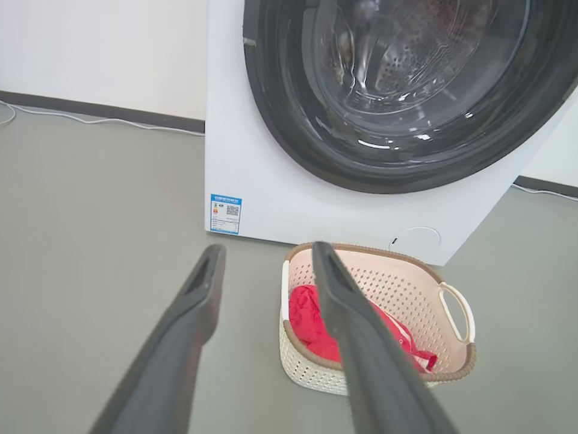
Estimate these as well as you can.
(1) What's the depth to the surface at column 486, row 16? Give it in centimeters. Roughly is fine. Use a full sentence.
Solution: From where the picture was taken, the surface at column 486, row 16 is about 45 cm away.
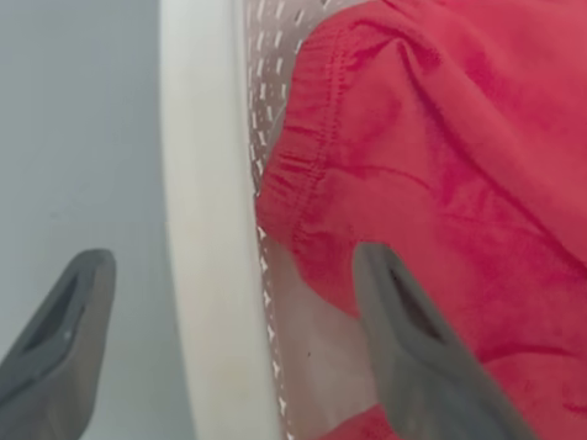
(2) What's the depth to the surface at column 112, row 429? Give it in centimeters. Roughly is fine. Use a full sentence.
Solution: From where the picture was taken, the surface at column 112, row 429 is about 23 cm away.
